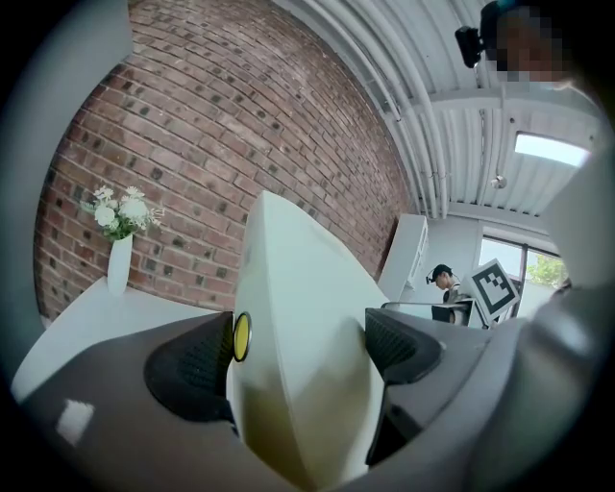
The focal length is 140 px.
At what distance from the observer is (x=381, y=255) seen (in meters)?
1.374

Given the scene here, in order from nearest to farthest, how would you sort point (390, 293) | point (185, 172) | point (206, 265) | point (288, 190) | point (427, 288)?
point (185, 172) < point (206, 265) < point (288, 190) < point (390, 293) < point (427, 288)

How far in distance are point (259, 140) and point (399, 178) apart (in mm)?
1544

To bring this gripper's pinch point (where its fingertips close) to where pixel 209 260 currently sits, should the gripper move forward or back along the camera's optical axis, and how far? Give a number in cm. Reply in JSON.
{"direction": "forward", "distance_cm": 37.6}

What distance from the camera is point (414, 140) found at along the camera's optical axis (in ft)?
3.528

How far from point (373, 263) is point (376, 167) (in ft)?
2.822

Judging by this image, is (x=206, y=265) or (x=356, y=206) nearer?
(x=206, y=265)

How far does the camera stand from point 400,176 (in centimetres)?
138.8

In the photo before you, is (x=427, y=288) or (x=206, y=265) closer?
(x=206, y=265)

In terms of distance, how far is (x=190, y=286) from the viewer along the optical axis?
0.455 m

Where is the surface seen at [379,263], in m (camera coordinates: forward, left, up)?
(1.391, -0.749, -0.195)

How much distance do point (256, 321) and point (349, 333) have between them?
64 mm

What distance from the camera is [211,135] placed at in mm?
390

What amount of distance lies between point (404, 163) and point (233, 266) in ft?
6.701

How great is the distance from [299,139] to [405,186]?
1635 millimetres

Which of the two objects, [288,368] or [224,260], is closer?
[288,368]

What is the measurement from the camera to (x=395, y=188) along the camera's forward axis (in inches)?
52.68

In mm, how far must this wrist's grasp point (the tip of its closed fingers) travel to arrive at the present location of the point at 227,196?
531

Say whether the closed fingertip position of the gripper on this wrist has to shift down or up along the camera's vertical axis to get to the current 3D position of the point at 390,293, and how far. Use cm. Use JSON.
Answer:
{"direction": "down", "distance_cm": 40.1}

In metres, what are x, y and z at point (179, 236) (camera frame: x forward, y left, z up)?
(0.407, 0.439, 0.028)

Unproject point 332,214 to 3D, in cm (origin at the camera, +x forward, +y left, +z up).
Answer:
(82.6, -15.0, 17.6)

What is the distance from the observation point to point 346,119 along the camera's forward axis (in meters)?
0.748

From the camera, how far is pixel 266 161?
540 millimetres

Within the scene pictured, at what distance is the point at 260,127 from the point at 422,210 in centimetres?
276.8

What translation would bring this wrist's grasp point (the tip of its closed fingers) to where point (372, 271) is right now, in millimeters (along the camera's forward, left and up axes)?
(1222, -638, -207)

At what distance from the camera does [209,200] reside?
0.449 meters

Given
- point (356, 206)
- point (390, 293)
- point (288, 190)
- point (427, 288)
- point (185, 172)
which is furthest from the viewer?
point (427, 288)
